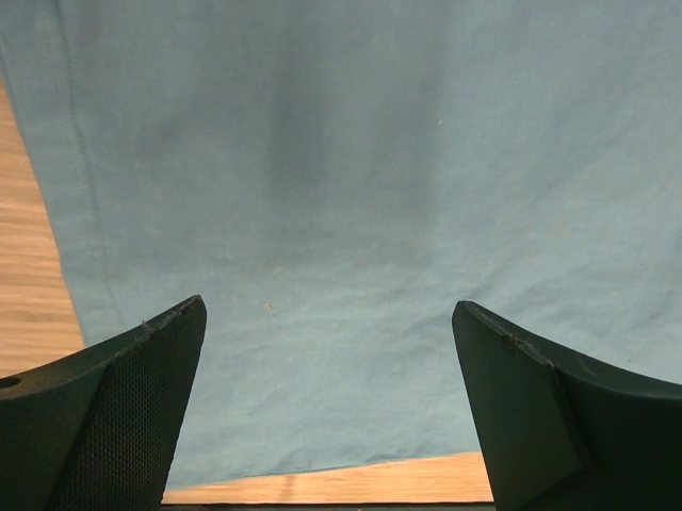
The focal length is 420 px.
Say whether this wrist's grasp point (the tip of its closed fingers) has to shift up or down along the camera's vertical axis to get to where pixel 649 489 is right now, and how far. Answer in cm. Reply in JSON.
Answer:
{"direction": "down", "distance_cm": 1.7}

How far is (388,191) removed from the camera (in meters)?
0.218

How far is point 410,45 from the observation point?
0.625 ft

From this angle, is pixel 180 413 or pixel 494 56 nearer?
pixel 180 413

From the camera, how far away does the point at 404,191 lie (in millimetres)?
219

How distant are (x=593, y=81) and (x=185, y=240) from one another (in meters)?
0.221

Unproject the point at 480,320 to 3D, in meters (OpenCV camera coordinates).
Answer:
(0.041, 0.019, 0.125)

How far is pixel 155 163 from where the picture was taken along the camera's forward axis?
0.655 feet

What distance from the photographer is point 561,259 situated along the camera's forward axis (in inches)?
9.69

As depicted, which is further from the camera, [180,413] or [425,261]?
[425,261]

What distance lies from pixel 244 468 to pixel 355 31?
27.9 cm

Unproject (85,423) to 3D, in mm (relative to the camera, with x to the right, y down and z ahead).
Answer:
(-48, 31, 78)

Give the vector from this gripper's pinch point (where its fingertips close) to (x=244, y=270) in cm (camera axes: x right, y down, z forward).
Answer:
(-5.0, -1.1, 7.8)

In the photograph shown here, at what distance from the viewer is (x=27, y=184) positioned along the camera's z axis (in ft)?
0.647

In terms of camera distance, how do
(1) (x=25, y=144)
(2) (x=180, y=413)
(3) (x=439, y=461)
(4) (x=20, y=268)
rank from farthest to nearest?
(3) (x=439, y=461) > (4) (x=20, y=268) > (1) (x=25, y=144) > (2) (x=180, y=413)

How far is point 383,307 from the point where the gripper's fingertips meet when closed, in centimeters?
10.1

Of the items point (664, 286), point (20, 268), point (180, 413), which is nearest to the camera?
point (180, 413)

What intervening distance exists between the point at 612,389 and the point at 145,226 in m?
0.207

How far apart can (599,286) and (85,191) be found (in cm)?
29.4

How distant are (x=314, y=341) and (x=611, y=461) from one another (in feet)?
0.638

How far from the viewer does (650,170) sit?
0.229 meters

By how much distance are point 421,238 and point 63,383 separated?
0.186 metres

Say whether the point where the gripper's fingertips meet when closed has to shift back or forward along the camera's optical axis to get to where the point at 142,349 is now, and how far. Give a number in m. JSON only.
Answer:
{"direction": "back", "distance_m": 0.048}

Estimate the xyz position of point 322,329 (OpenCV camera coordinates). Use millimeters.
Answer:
(-12, 42, 248)

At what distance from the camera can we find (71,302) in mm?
224

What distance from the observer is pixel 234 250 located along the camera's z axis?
222 millimetres

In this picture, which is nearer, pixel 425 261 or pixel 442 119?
pixel 442 119
